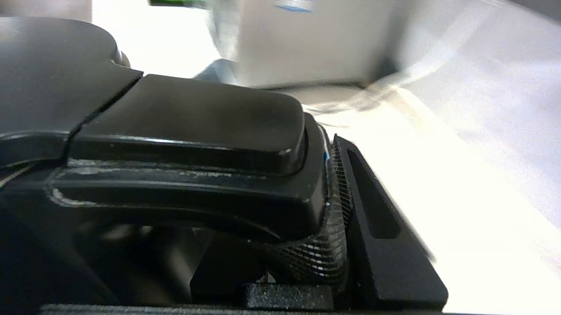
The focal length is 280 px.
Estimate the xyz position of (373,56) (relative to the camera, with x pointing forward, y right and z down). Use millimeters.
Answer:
(624, 201, -236)

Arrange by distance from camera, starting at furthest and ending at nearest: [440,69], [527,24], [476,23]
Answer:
[440,69]
[476,23]
[527,24]

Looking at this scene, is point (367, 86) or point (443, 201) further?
point (367, 86)

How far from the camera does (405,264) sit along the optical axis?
0.07 m

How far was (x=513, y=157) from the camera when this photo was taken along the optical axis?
18.40 inches

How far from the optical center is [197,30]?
0.76 m

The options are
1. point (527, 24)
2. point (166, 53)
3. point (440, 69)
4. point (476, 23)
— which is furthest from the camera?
point (166, 53)

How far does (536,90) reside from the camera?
0.43 metres

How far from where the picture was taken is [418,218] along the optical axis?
455mm

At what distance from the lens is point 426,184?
20.13 inches

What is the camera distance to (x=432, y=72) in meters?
0.57

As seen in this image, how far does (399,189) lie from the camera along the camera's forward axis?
0.49 m

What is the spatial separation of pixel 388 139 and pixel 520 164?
0.22 m

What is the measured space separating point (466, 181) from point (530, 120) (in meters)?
0.14

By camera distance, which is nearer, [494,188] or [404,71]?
[494,188]

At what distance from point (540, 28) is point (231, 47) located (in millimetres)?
485

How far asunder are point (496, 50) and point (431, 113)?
0.512ft

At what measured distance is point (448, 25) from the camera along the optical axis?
525 mm

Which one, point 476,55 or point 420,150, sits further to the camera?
point 420,150

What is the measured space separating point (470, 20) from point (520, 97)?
161mm

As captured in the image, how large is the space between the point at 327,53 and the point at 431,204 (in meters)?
0.35

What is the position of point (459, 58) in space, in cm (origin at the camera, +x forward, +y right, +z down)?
(51.8, 32.7, -19.4)

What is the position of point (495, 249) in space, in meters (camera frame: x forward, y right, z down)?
(0.440, 0.332, 0.134)
